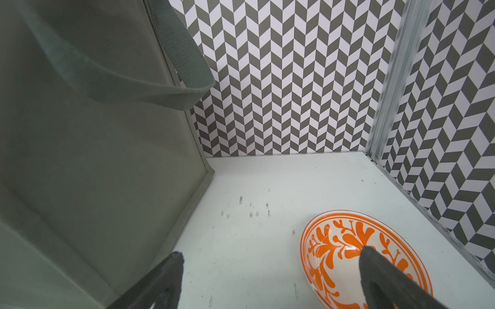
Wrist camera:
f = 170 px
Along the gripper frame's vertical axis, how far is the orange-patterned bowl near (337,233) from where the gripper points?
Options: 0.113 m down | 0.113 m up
0.113 m down
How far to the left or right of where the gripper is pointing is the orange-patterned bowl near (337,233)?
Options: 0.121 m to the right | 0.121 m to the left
0.121 m to the right
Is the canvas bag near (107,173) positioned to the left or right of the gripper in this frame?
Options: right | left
left
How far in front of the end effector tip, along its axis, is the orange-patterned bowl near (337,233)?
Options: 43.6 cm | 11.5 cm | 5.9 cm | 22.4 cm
11.5 cm
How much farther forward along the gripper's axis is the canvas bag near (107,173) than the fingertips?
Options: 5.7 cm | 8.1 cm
8.1 cm
